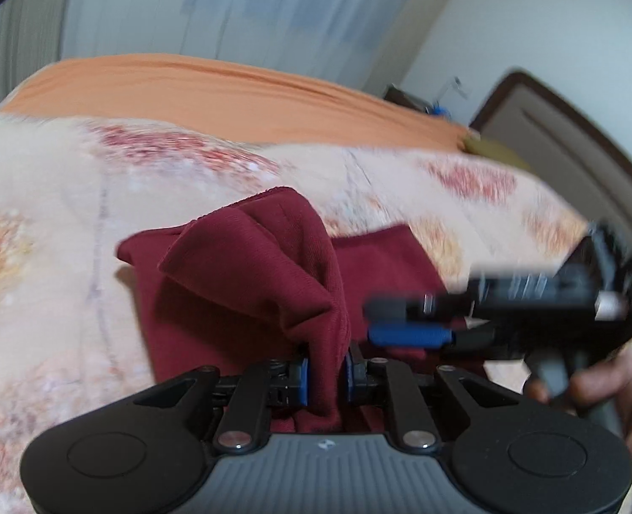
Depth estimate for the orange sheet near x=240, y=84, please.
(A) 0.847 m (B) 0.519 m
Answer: A
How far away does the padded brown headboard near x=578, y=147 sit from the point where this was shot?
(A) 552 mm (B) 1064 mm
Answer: B
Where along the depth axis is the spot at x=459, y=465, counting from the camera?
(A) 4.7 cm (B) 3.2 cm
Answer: A
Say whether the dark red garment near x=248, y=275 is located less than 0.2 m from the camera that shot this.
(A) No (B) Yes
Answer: B
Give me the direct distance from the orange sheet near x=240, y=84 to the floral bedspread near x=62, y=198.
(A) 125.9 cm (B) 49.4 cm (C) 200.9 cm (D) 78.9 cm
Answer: D
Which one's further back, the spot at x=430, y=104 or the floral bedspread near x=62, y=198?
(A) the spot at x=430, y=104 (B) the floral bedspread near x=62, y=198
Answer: A
